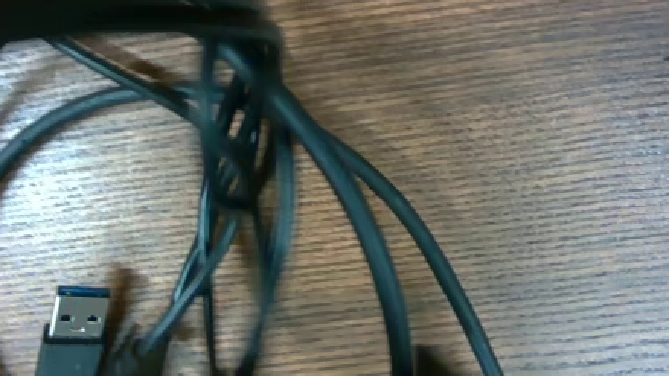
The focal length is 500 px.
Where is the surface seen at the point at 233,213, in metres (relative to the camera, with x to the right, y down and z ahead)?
(-0.025, 0.006, 0.121)

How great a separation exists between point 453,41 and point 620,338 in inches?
3.38

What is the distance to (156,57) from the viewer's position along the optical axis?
0.384 ft

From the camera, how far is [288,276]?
12.5 centimetres

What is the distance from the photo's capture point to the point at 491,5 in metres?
0.118

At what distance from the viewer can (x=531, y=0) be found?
0.388 ft

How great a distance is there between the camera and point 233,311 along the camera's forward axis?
0.414 feet

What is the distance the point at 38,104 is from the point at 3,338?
0.064m

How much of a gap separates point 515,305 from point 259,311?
0.213 ft

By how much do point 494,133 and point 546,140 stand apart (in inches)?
0.50

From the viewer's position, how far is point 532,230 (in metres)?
0.126

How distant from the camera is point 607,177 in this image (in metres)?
0.124

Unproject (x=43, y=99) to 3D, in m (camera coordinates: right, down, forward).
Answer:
(-0.073, -0.022, 0.117)

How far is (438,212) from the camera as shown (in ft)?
0.408

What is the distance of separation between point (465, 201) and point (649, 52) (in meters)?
0.055

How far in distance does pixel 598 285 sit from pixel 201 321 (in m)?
0.101

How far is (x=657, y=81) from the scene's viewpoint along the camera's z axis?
4.79 inches

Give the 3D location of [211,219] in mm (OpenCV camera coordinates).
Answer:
(-31, 8, 120)
